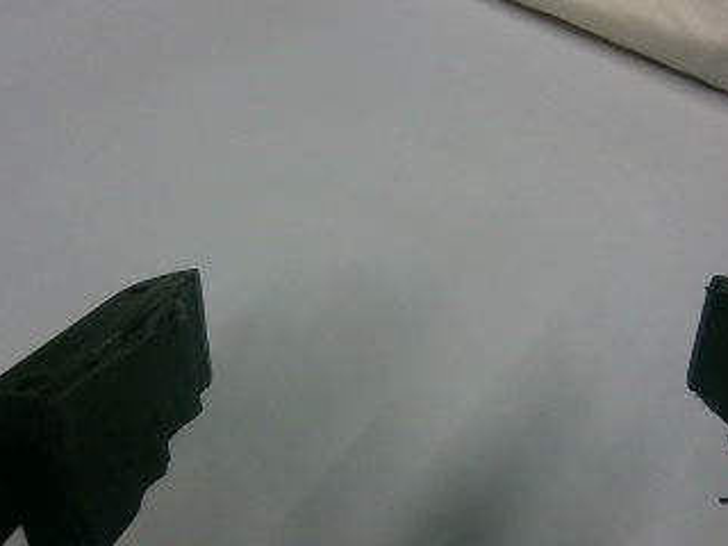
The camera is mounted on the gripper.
Q1. The point at <235, 103> — depth?
A. 22.0 cm
B. 13.0 cm
A1. A.

Q2. Could you figure out which of the point at <556, 112> and the point at <108, 233> is farther away?
A. the point at <556, 112>
B. the point at <108, 233>
A2. A.

Q3. Which is the far one, the point at <656, 105> or the point at <433, 290>?
A. the point at <433, 290>
B. the point at <656, 105>
A3. B.

Q4. What's the 3D distance the point at <656, 105> to the point at <108, 233>?
A. 46.4 cm
B. 12.2 cm
C. 90.4 cm
D. 23.8 cm
A4. D.

